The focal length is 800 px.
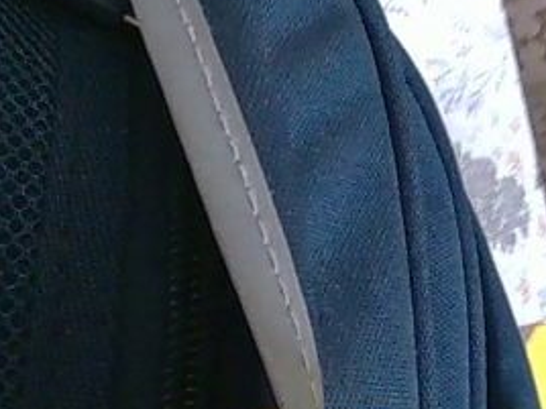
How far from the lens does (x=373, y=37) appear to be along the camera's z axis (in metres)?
0.139

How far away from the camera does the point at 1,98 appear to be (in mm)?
107

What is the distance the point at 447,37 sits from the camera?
553mm

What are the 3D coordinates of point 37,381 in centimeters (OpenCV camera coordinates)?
(-2.9, 2.2, 10.1)

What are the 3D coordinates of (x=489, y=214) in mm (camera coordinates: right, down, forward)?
(154, 7, 560)

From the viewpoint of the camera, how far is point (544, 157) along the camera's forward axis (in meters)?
0.698

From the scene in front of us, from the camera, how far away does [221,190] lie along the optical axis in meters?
0.087

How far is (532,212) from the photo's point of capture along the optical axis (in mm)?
606

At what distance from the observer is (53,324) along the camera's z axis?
4.07 inches

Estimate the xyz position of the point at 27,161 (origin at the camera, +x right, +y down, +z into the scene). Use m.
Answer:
(-0.032, -0.006, 0.105)

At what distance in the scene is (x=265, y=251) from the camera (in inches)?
3.38

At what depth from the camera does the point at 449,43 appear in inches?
21.82
